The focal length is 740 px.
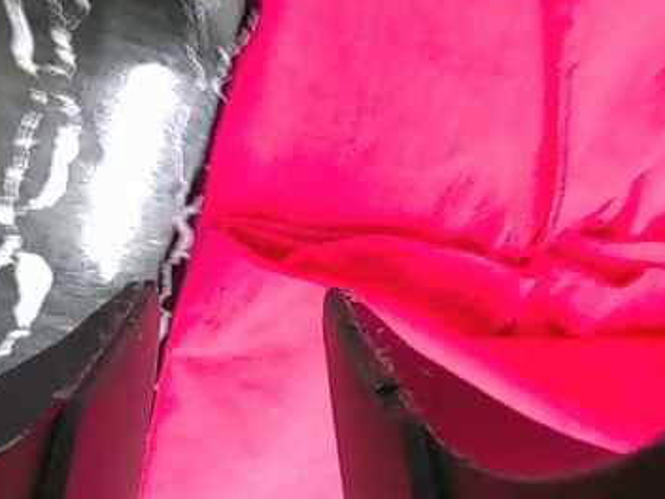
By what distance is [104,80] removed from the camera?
0.626ft

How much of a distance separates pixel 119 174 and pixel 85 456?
14.0 centimetres

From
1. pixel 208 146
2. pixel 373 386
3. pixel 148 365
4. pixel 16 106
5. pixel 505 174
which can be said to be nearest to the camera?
pixel 373 386

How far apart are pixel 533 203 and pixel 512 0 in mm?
66

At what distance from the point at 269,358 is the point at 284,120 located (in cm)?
8.5

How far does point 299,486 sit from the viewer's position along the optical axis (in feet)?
0.934

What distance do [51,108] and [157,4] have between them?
0.040 metres

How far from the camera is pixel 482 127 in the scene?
22.3cm

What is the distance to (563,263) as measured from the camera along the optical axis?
10.22 inches

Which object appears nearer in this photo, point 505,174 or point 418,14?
point 418,14

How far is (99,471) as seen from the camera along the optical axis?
0.087 m

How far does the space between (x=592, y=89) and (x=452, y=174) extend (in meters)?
0.048

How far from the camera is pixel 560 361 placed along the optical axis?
27.1cm

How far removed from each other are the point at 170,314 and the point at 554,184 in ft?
0.423

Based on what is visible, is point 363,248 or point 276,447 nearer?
point 363,248

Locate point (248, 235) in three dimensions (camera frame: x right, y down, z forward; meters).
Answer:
(-0.025, -0.004, 0.217)

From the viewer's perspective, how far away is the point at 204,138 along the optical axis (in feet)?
0.691

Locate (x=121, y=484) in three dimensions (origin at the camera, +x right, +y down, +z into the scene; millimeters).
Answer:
(-30, 34, 106)

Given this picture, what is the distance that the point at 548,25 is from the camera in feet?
0.700

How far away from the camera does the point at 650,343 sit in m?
0.289

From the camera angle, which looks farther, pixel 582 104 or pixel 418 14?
pixel 582 104

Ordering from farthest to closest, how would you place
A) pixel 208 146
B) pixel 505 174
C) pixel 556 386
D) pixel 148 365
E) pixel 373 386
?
pixel 556 386 → pixel 505 174 → pixel 208 146 → pixel 148 365 → pixel 373 386

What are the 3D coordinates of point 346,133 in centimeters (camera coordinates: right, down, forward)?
(0.4, -3.3, 21.2)
